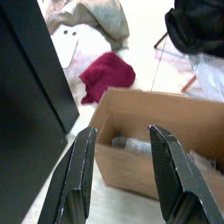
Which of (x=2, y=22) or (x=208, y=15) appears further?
(x=208, y=15)

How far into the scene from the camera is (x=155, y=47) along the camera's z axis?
1.398 metres

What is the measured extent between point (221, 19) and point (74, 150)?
0.716 m

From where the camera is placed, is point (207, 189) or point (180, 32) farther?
point (180, 32)

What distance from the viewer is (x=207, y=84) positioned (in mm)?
816

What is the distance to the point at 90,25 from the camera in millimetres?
1188

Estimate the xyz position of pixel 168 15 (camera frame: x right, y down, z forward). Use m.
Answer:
(0.221, -0.377, 0.740)

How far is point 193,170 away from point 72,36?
1.156 meters

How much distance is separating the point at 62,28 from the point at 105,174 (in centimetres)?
90.6

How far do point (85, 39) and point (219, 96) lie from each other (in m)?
0.764

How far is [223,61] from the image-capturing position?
2.387 ft

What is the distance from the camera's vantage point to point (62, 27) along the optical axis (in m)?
1.148

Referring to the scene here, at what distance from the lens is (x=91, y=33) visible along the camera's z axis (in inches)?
44.40

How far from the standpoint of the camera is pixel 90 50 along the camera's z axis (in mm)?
1089

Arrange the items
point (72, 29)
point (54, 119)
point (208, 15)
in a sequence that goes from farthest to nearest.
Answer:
point (72, 29) → point (54, 119) → point (208, 15)

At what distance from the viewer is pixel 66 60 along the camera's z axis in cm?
104.1

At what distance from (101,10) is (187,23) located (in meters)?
0.611

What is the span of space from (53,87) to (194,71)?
1.984 feet

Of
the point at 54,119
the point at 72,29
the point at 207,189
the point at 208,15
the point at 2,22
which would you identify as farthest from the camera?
the point at 72,29

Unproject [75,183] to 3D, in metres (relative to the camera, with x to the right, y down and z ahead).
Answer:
(-0.013, 0.025, 0.067)

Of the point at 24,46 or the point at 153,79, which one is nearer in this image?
the point at 24,46

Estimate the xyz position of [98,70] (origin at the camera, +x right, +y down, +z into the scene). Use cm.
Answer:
(-7.4, -22.7, 103.5)

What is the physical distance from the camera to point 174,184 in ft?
0.236
